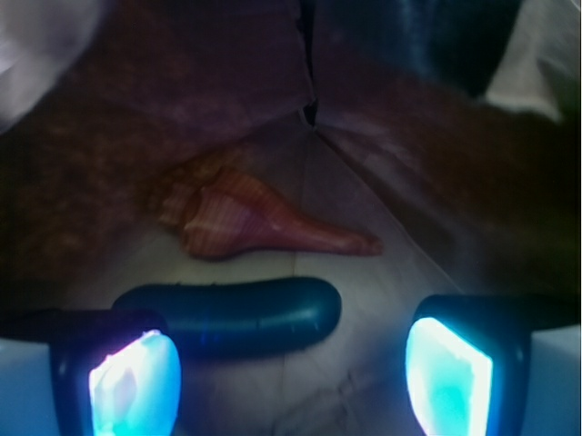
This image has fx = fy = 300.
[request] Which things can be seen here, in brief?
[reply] A spiral seashell, a dark green elongated object, and two glowing gripper fingers.
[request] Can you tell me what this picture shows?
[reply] A dim view from a gripper shows a spiral seashell and a smooth, dark green elongated object lying on a pale surface, with brightly glowing blue-white fingertips at the bottom corners.
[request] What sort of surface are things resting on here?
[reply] They rest on a pale, creased surface that looks like paper or thin sheeting.
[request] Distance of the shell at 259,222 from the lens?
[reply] It's roughly 10.2 centimetres from the lens.
